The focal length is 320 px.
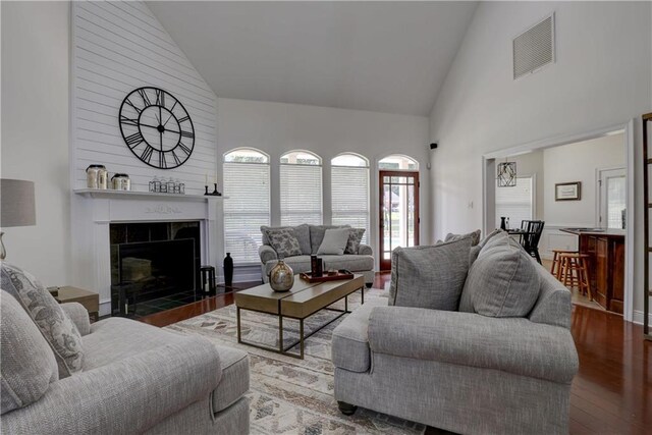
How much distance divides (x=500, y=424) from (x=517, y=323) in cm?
47

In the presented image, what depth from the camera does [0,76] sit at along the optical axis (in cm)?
291

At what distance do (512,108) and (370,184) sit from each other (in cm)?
268

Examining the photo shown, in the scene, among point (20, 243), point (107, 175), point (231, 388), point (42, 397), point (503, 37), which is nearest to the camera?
point (42, 397)

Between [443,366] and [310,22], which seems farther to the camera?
[310,22]

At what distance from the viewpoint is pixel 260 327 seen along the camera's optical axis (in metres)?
3.22

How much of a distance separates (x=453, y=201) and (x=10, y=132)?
20.3 feet

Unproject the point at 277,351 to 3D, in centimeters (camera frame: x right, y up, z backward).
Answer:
(-40, -112, -265)

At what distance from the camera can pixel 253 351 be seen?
8.76ft

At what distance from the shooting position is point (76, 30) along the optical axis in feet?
11.7

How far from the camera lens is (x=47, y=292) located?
4.16 feet

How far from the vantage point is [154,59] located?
176 inches

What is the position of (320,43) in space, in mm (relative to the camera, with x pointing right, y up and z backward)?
(-91, 2833, -5156)

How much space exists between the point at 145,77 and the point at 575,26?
5.54 m

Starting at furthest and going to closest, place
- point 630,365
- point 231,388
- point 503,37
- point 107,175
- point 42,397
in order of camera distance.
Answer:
point 503,37, point 107,175, point 630,365, point 231,388, point 42,397

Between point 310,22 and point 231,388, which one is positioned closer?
point 231,388

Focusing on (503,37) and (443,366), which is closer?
(443,366)

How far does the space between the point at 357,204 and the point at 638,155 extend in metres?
4.01

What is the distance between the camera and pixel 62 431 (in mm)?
880

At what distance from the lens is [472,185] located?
18.1 ft

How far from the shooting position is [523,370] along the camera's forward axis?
55.2 inches

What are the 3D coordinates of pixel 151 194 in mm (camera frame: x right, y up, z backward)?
(-2251, 302, -4086)

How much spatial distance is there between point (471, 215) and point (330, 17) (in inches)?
156
